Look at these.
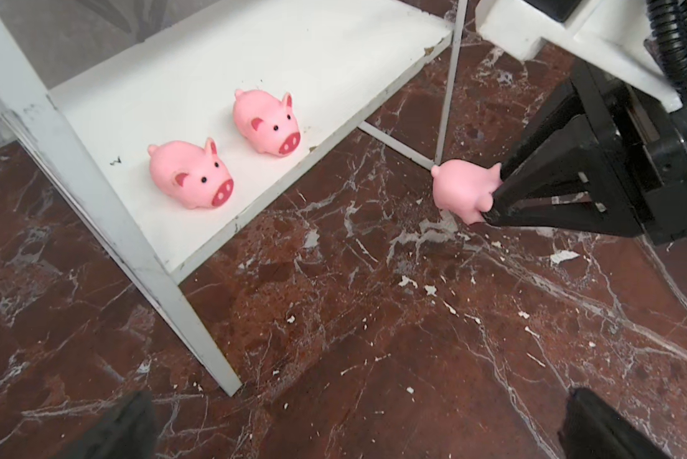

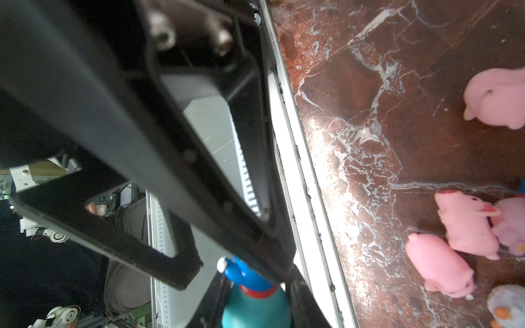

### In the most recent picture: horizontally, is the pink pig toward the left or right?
right

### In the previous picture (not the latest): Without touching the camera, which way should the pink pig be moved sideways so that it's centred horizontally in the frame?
left

